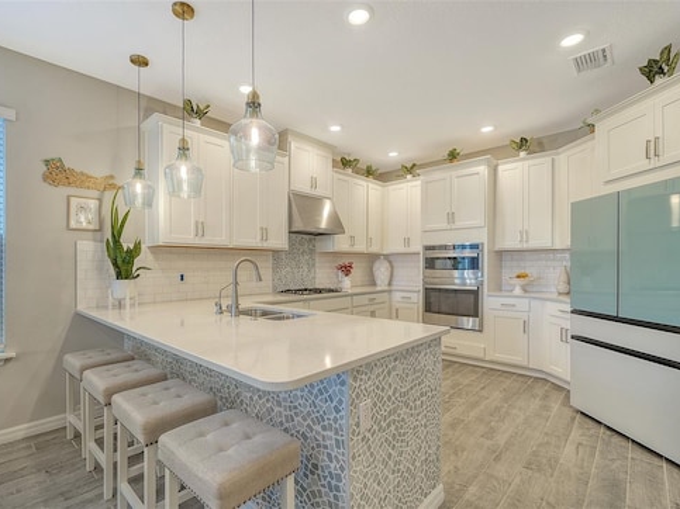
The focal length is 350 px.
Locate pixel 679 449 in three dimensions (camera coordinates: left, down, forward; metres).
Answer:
(-2.06, 1.19, 2.28)

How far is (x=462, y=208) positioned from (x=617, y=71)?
195cm

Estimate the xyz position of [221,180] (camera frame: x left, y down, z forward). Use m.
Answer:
(1.16, -0.72, 3.37)

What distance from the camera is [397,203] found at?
214 inches

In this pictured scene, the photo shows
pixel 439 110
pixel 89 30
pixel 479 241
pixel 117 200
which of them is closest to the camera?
pixel 89 30

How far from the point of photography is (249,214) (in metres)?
3.63

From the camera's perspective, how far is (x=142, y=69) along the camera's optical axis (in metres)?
2.73

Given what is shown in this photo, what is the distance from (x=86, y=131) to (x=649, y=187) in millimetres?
4177

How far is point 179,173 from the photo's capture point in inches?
85.3

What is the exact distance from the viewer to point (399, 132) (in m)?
4.23

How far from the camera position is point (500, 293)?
167 inches

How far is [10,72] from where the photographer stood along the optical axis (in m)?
2.43

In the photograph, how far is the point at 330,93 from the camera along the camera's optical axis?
10.5 ft

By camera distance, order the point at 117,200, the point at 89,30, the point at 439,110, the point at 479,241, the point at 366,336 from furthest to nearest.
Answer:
1. the point at 479,241
2. the point at 439,110
3. the point at 117,200
4. the point at 89,30
5. the point at 366,336

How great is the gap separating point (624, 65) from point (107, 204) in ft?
14.0

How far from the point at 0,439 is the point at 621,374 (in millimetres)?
4431

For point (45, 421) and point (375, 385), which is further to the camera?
point (45, 421)

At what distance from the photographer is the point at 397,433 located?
1641mm

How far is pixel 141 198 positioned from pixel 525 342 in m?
4.05

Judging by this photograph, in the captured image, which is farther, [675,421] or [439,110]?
[439,110]

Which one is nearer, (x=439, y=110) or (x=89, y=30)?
(x=89, y=30)

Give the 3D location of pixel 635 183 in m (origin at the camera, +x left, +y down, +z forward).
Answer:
(-2.25, -0.54, 2.85)

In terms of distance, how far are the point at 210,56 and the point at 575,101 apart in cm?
330
